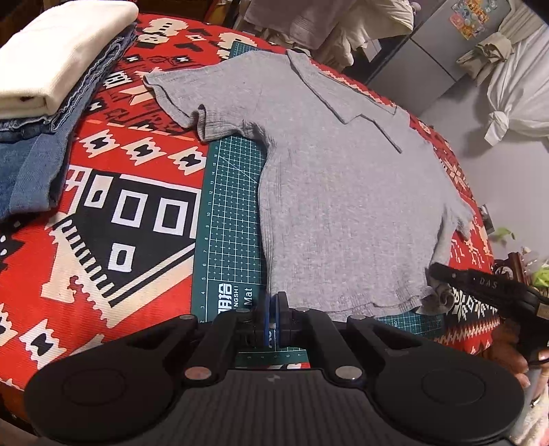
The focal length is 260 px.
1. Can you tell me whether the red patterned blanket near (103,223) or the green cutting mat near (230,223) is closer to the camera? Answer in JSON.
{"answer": "red patterned blanket"}
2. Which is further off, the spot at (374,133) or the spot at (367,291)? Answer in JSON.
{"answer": "spot at (374,133)"}
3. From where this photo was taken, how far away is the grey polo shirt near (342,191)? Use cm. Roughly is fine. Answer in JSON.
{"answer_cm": 27}
